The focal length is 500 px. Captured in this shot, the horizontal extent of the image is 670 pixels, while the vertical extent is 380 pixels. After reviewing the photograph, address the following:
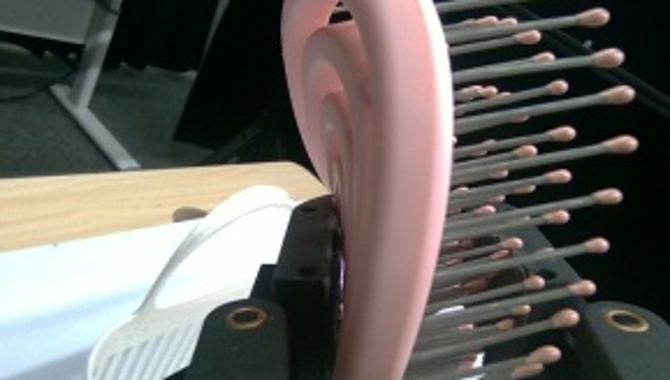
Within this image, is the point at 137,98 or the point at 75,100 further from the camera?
the point at 137,98

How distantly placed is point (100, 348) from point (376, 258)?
165mm

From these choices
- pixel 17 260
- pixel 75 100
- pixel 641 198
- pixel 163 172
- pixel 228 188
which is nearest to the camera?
pixel 17 260

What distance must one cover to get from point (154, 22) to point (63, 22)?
564mm

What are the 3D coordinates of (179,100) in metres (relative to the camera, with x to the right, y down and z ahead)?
(-0.673, -0.388, 2.229)

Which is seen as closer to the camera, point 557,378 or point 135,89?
point 557,378

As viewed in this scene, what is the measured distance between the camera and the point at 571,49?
1.15 meters

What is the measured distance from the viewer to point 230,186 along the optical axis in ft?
1.87

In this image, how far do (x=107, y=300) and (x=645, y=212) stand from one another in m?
1.19

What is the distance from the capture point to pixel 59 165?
151.4cm

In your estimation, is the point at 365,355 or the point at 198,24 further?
the point at 198,24

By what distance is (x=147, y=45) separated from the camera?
7.316 feet

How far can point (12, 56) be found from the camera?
189.2 centimetres

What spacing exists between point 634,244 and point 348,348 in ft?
4.29

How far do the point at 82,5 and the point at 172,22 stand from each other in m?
0.61

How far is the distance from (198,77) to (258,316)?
1.70m

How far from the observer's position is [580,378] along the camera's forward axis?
71 millimetres

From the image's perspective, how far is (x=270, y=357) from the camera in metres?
0.06

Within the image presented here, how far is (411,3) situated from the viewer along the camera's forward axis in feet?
0.20

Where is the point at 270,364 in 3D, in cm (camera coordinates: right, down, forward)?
(-0.8, 2.2, 6.3)

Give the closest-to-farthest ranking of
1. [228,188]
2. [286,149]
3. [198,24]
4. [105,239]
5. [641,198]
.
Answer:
[105,239]
[228,188]
[641,198]
[286,149]
[198,24]

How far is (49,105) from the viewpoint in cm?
175.0

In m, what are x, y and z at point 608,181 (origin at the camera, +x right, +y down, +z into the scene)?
(0.656, -0.020, 1.170)
